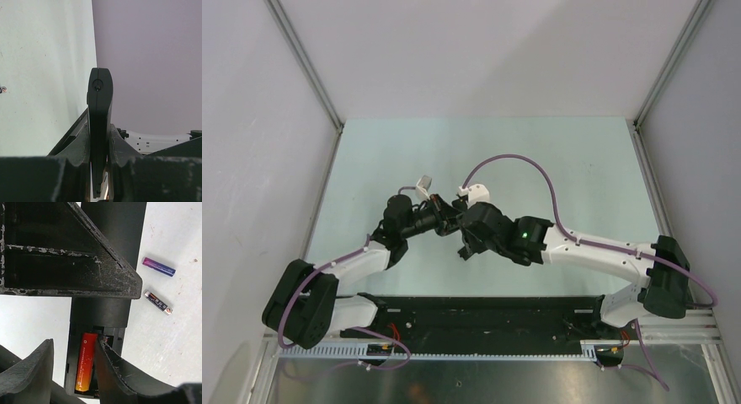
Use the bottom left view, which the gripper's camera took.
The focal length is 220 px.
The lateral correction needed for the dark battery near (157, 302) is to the right.
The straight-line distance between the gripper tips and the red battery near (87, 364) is 0.6 inches.
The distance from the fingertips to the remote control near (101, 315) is 1.1 inches.
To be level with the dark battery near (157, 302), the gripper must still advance 4.6 inches.
